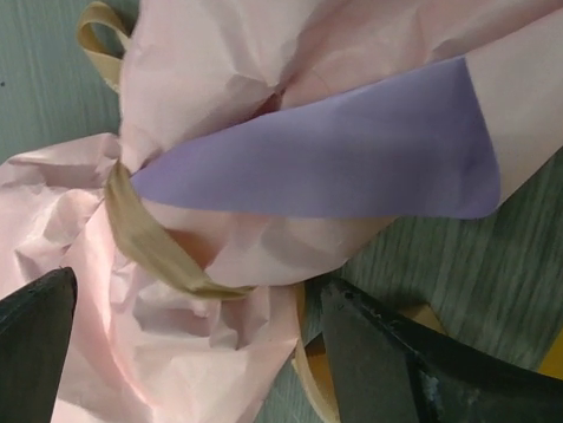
### Which is closest to the camera between point (98, 239) and point (426, 338)?
Options: point (426, 338) | point (98, 239)
point (426, 338)

### Which is closest to the camera between point (211, 254) and point (174, 103)?
Options: point (174, 103) | point (211, 254)
point (174, 103)

### Which is closest to the camera between point (364, 353) and point (171, 402)?
Options: point (364, 353) | point (171, 402)
point (364, 353)

### Along the viewing direction, how far away is point (244, 59)?
Options: 251 mm | 116 mm
116 mm

### What is the Euclidean distance between point (98, 239) and point (174, 103)?
Options: 75 mm | 138 mm
75 mm

### Distance from point (211, 254) to point (364, 353)?
Options: 58 mm | 30 mm
58 mm

